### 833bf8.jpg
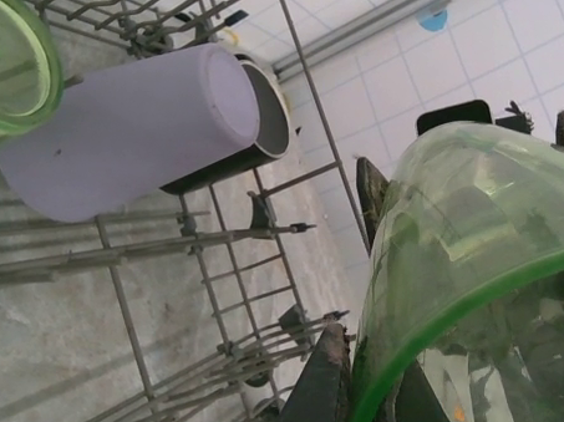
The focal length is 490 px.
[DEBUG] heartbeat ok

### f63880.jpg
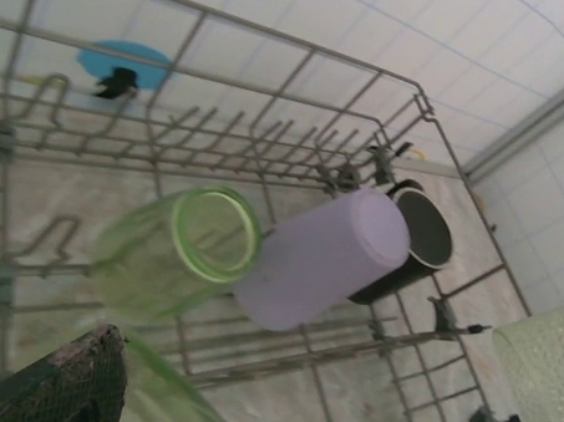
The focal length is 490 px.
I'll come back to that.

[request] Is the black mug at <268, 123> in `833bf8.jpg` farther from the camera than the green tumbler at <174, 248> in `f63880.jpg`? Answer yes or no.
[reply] yes
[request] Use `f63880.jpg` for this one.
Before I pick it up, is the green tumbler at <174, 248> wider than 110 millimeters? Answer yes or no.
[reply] no
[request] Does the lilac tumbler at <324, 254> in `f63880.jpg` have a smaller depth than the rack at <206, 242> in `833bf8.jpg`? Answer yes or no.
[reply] yes
